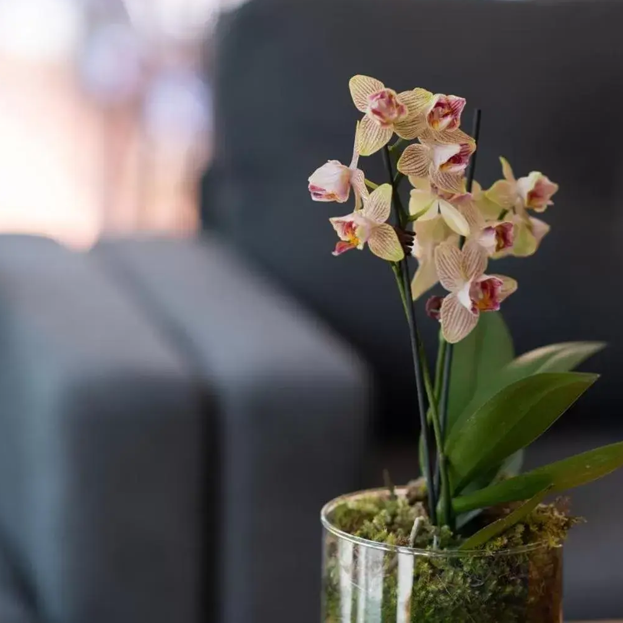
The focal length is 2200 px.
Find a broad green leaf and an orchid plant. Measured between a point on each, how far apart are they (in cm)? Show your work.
Broad green leaf: pixel (554, 477), depth ≈ 120.6 cm
Orchid plant: pixel (468, 309), depth ≈ 116.2 cm
Difference across the image ≈ 10.5 cm
Depth difference = 120.6 - 116.2 = 4.4 cm
Straight-line distance = √(difference across the image² + depth difference²) = √(10.5² + 4.4²) = 11.4 cm
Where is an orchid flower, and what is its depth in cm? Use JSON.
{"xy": [467, 287], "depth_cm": 116.1}
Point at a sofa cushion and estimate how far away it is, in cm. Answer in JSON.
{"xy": [542, 116], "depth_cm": 215.2}
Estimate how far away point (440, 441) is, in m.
1.225
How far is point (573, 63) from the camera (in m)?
2.191
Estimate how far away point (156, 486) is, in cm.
162.9
